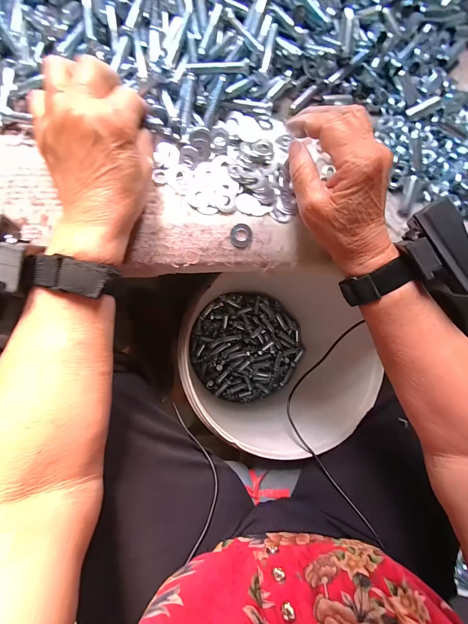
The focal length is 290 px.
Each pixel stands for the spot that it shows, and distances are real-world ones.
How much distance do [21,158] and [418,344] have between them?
36.7 centimetres

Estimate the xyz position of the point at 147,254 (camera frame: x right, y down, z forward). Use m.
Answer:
(-0.078, -0.052, 0.258)

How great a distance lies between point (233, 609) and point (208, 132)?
400 mm

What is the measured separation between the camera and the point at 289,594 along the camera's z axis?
0.237 m

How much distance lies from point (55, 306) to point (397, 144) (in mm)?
355

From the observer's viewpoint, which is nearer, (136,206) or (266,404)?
(136,206)

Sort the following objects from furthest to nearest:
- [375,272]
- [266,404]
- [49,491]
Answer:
[266,404], [375,272], [49,491]

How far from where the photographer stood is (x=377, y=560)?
0.258 m

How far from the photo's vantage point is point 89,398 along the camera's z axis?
0.205 m

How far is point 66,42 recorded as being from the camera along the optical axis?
24.1 centimetres

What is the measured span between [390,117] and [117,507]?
47.5 centimetres

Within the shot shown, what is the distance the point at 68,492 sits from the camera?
19.4 centimetres

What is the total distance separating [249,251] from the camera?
0.895ft

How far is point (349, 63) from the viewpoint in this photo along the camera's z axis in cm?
29.3

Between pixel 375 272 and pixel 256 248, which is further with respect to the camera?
pixel 256 248

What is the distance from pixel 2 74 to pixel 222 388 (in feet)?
1.956

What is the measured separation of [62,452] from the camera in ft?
0.626

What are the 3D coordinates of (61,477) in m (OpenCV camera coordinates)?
(-0.117, 0.112, 0.194)

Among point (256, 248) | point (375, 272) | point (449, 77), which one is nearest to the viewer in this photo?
point (375, 272)

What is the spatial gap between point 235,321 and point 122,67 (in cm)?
49.1

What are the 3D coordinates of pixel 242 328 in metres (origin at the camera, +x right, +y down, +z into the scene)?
(0.020, 0.038, 0.673)

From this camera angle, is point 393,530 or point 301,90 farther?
point 393,530

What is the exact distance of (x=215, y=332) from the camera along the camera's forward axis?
69.4cm
